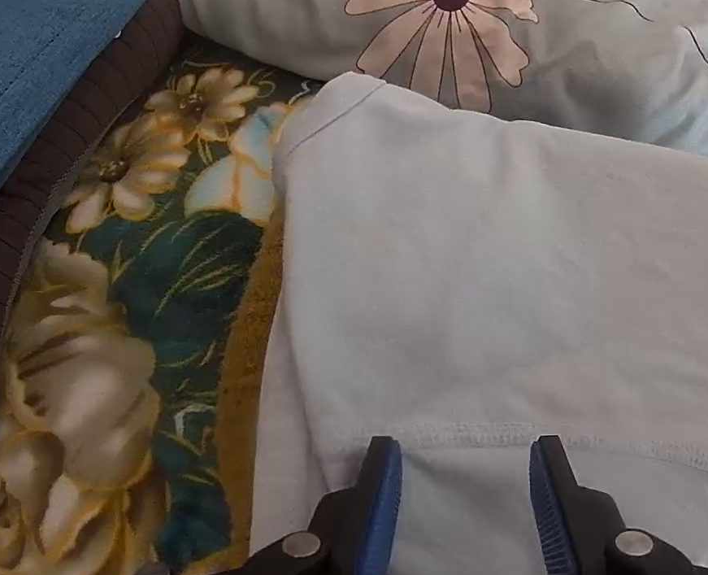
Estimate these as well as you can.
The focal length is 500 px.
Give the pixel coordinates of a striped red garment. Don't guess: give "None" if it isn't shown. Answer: None
I want to know how far the surface at (259, 219) is from the surface at (536, 314). Measure in centimetres. Roughly is fine. Answer: The actual distance between the surface at (259, 219) and the surface at (536, 314) is close to 17 centimeters.
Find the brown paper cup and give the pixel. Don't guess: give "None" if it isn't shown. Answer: None
Distance, the surface at (664, 497) to the surface at (286, 565)? Measure in centimetres. Roughly is fine. Answer: The distance separating the surface at (664, 497) and the surface at (286, 565) is roughly 11 centimeters.
